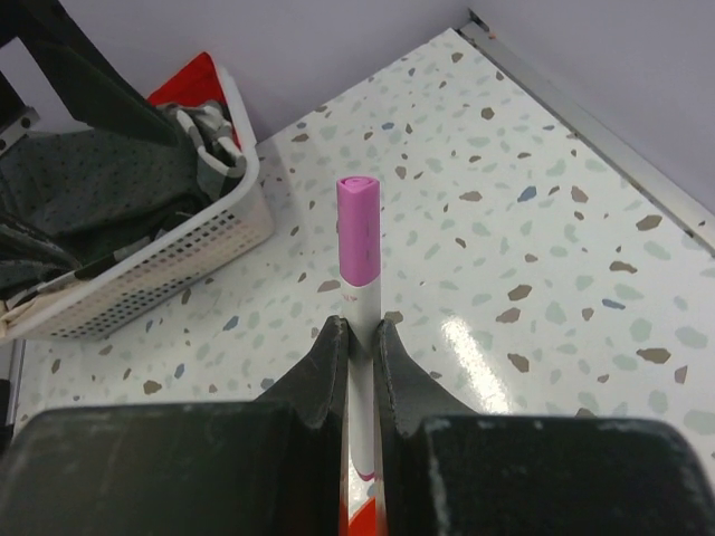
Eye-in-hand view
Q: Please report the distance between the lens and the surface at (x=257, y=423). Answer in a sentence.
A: Seen from the camera, the surface at (x=257, y=423) lies at a depth of 3.4 cm.
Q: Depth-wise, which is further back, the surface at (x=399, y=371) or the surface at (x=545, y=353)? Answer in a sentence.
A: Of the pair the surface at (x=399, y=371) and the surface at (x=545, y=353), the one farther out is the surface at (x=545, y=353).
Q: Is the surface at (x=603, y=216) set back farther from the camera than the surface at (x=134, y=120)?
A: yes
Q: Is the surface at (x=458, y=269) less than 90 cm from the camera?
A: yes
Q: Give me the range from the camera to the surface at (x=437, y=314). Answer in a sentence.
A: The surface at (x=437, y=314) is at a depth of 38.8 cm.
